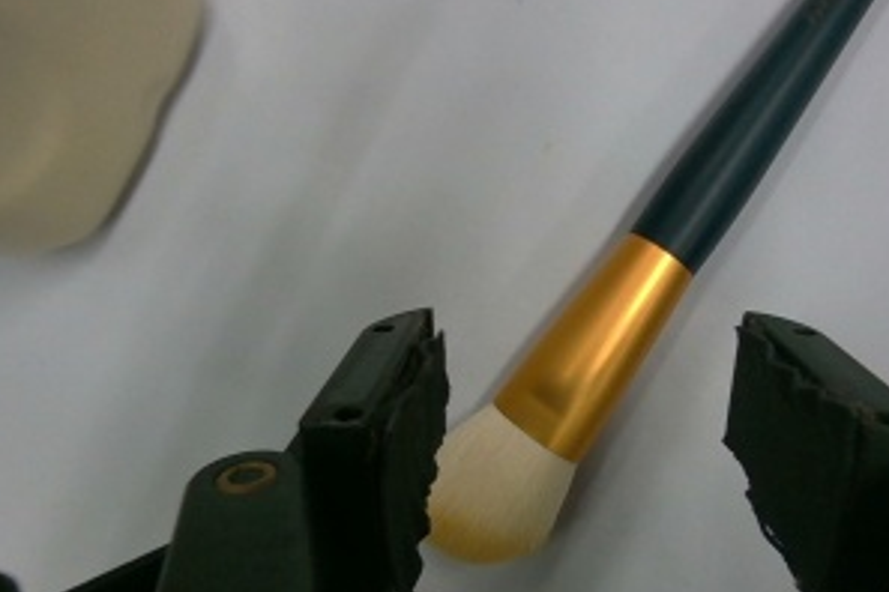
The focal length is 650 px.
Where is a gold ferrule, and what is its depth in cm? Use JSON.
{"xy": [564, 390], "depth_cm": 13.1}
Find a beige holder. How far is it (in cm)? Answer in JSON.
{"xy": [40, 64], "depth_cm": 11.3}
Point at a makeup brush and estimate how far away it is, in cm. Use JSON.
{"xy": [510, 452], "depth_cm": 12.9}
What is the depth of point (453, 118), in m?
0.148
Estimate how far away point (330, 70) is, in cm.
15.0
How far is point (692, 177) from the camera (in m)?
0.130
